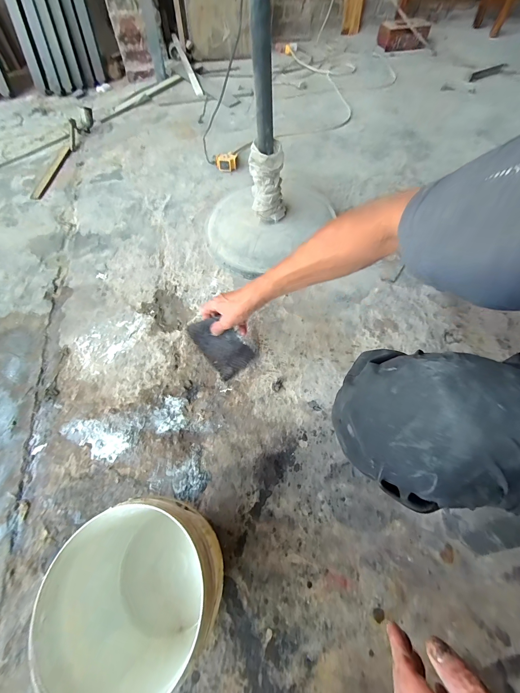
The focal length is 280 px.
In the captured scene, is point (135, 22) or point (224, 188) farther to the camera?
point (135, 22)

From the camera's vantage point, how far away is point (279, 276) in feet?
1.43

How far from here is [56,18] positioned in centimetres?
122.6

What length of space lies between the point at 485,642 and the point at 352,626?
199mm

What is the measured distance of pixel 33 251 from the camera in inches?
34.22

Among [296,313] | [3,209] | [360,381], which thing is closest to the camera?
[360,381]

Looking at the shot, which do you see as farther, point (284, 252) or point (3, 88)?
point (3, 88)

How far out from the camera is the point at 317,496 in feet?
1.72

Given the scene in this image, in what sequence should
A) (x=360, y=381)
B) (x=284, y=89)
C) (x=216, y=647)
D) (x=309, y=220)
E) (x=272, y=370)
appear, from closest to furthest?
(x=360, y=381) < (x=216, y=647) < (x=272, y=370) < (x=309, y=220) < (x=284, y=89)

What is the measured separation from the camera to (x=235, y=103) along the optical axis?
1.28 meters

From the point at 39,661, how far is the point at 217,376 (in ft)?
1.51

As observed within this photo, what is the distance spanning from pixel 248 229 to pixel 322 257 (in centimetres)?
48.6

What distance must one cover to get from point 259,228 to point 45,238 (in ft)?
2.29

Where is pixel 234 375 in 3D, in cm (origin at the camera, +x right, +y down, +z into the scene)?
(-6.0, 6.8, 64.6)

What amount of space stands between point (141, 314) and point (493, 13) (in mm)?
2592

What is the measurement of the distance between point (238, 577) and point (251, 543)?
0.169 ft

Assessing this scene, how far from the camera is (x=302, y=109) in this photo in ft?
4.00

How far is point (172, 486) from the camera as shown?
1.782ft

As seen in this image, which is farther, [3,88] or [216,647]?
[3,88]

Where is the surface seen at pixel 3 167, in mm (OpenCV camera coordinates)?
(-992, -692, 1072)

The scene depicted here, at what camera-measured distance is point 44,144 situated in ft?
3.78

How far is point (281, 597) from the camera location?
1.497ft

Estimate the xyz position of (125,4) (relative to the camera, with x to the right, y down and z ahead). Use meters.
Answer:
(-0.598, -1.525, 1.236)
